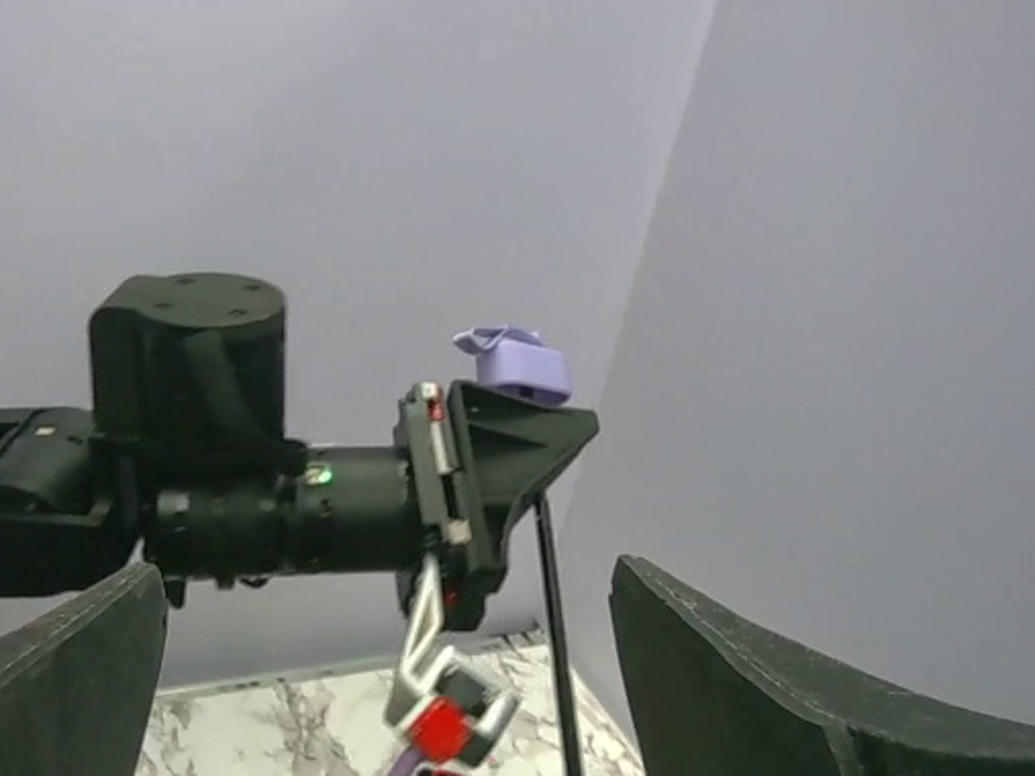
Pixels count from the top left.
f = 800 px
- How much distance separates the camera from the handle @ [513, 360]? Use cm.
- 38.6 cm.
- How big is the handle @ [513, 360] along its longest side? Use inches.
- 2.4 in.
